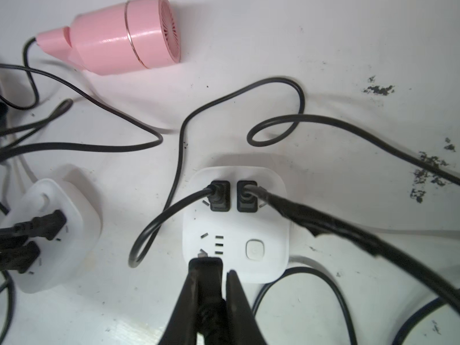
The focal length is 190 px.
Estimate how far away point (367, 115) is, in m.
0.21
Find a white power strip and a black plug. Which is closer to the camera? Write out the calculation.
White power strip: pixel (49, 195), depth ≈ 22.1 cm
Black plug: pixel (44, 226), depth ≈ 19.3 cm
Comparison: 19.3 < 22.1
Closer to the camera: black plug
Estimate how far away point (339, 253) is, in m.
0.18
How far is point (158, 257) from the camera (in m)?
0.21
